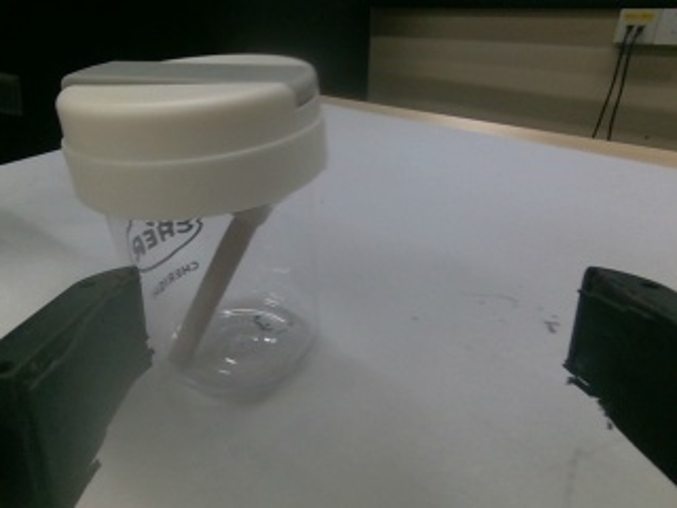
What's the depth of the spot at pixel (555, 407) in this frame?
about 6.8 inches

i need the depth for the spot at pixel (301, 22)
about 42.7 inches

Where along the depth axis is the spot at pixel (47, 47), counting from the camera?
about 26.9 inches

what depth is the spot at pixel (51, 282) at
about 9.9 inches

Is it the spot at pixel (555, 318) or the spot at pixel (462, 200) that's farther from the camera?
the spot at pixel (462, 200)

What distance is the spot at pixel (441, 297) from the camera at?
about 9.1 inches

